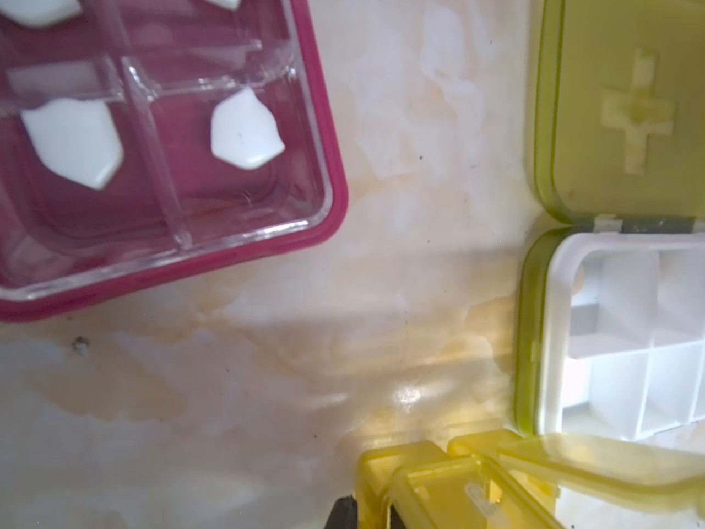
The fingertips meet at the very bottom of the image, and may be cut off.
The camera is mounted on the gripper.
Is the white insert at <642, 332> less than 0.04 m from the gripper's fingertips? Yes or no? no
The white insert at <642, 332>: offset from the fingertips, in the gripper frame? 0.089 m to the right, 0.029 m up, 0.042 m forward
